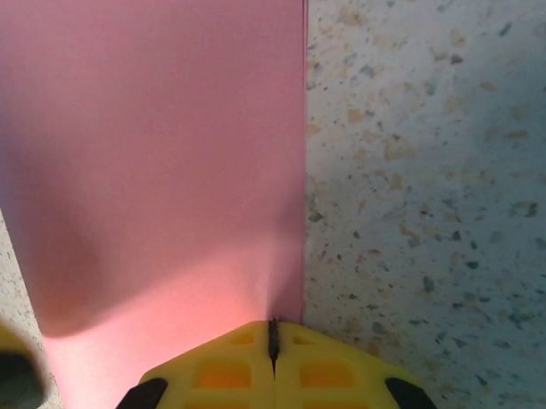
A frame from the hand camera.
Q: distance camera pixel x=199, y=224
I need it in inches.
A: 3.7 inches
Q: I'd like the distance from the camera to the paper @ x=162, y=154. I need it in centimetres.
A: 9.5 centimetres
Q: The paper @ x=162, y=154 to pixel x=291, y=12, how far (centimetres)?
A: 4.9 centimetres
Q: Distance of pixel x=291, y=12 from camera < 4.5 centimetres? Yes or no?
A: no
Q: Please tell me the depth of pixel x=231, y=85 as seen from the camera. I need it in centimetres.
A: 7.7 centimetres
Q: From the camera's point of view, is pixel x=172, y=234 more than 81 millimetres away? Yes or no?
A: yes
